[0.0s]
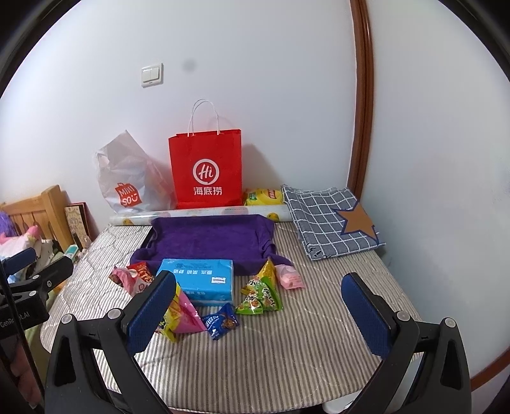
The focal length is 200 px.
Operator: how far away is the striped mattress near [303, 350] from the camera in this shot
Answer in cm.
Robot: 27.1 cm
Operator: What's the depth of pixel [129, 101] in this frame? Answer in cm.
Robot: 52.7 cm
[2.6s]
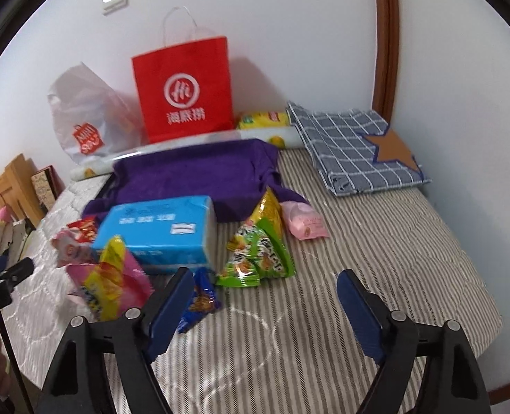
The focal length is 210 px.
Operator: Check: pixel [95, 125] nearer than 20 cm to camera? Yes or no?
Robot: no
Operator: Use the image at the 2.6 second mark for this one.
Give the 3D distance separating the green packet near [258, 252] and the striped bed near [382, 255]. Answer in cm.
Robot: 17.0 cm
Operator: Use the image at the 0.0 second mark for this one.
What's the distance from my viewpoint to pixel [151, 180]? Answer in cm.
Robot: 56.3 cm
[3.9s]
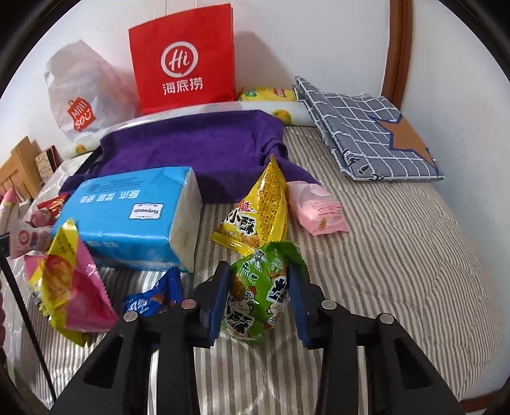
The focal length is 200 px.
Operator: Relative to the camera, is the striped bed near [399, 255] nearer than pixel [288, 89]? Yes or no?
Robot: yes
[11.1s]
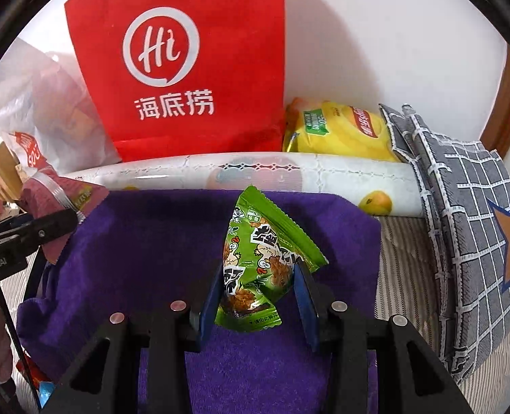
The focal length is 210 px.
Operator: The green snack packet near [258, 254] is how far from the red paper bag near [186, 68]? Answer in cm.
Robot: 16.6 cm
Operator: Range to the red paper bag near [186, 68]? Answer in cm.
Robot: 14.7 cm
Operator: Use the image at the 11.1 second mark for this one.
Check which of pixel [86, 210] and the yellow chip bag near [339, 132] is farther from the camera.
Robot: the yellow chip bag near [339, 132]
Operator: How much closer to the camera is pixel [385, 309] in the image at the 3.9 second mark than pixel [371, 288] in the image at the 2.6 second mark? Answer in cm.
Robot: 7.7 cm
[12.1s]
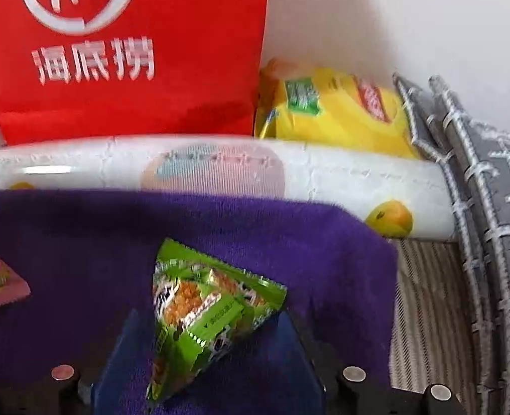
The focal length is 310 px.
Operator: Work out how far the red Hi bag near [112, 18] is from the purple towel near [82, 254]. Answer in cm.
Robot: 14.6 cm
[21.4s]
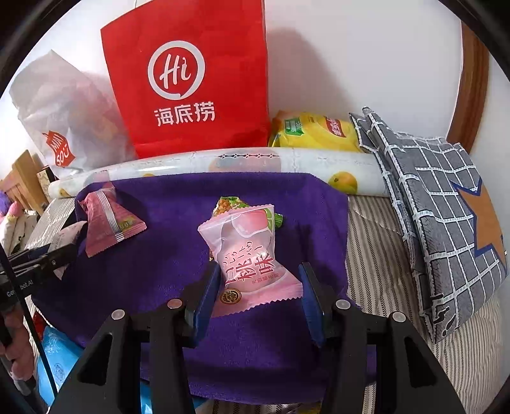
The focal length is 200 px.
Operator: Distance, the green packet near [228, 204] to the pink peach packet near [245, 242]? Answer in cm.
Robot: 5.0 cm
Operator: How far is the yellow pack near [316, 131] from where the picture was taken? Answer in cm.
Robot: 26.1 cm
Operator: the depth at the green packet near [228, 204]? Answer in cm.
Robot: 15.4 cm
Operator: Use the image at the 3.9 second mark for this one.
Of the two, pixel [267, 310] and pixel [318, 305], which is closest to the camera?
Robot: pixel [318, 305]
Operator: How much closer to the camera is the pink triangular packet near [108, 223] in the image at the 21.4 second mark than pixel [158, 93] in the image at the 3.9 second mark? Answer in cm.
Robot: 16.2 cm
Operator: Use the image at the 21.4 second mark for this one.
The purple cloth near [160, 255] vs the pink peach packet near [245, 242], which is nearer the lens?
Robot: the pink peach packet
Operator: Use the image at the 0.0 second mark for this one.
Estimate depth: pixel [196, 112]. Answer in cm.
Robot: 59.5 cm
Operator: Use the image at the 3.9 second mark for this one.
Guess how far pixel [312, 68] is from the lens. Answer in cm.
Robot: 41.0 cm
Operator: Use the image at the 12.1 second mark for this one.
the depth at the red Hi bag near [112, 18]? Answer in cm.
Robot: 14.5 cm
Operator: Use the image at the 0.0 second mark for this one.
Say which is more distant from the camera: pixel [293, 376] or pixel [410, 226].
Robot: pixel [410, 226]
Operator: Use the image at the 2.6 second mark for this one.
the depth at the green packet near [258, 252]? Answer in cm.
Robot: 20.7 cm
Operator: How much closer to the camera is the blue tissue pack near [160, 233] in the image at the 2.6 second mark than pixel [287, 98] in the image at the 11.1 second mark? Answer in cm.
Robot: 6.7 cm
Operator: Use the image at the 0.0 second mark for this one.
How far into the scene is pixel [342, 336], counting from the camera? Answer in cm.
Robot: 29.0 cm
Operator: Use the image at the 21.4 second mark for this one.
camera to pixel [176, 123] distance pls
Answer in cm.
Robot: 23.3 cm
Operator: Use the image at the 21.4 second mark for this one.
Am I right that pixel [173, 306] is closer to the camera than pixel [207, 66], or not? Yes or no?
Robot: yes
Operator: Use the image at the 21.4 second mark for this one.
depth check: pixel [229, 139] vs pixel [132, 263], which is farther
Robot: pixel [229, 139]
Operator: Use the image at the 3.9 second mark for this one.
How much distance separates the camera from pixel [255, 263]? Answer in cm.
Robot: 10.3 cm
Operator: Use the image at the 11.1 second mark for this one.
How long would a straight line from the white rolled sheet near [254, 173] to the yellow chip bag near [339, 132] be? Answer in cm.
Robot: 11.6 cm
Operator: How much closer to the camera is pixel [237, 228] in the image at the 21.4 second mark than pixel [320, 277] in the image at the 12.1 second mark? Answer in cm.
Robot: 4.7 cm
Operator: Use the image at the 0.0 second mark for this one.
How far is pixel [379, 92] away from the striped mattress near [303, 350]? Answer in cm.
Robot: 80.5 cm
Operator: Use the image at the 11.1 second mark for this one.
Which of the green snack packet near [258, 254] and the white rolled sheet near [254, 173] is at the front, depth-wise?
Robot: the green snack packet
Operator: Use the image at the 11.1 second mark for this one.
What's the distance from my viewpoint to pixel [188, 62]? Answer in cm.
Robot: 14.3 cm
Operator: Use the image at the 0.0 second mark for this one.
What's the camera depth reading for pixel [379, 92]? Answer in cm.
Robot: 50.4 cm
